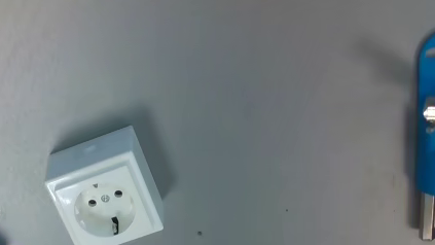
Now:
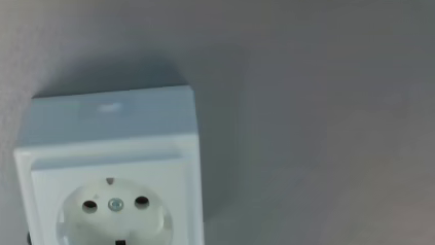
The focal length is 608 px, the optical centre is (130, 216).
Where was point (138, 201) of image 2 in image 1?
[116, 193]
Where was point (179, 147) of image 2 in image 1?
[124, 160]
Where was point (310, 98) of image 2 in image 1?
[197, 114]
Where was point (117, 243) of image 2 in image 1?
[112, 219]
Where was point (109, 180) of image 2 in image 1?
[95, 185]
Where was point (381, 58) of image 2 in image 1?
[226, 83]
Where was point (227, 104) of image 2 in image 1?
[154, 129]
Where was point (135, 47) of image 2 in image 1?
[95, 114]
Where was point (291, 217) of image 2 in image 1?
[213, 182]
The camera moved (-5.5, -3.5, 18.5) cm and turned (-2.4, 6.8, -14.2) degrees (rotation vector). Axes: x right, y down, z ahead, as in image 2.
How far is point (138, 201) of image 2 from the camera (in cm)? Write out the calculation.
Same point in image 1: (116, 193)
Lens distortion: small
Corrected for the turn = (116, 193) rotated by (2.4, -6.8, 14.2) degrees = (53, 156)
Shift in x = 53 − 138 = -85 px
Pixels from centre = 53 − 130 = -77 px
Depth = (focal length × move right − pixels from centre × move ahead) / shift = (608 × (-5.5) − (-77) × 18.5) / (-85) = (-3344 − (-1424.5)) / (-85) = -1919.5 / (-85) = 22.6 cm
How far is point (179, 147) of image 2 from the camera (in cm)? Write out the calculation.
Same point in image 1: (124, 160)
Lens distortion: small
Corrected for the turn = (124, 160) rotated by (2.4, -6.8, 14.2) degrees = (69, 125)
Shift in x = 69 − 179 = -110 px
Pixels from centre = 69 − 130 = -61 px
Depth = (focal length × move right − pixels from centre × move ahead) / shift = (608 × (-5.5) − (-61) × 18.5) / (-110) = (-3344 − (-1128.5)) / (-110) = -2215.5 / (-110) = 20.1 cm
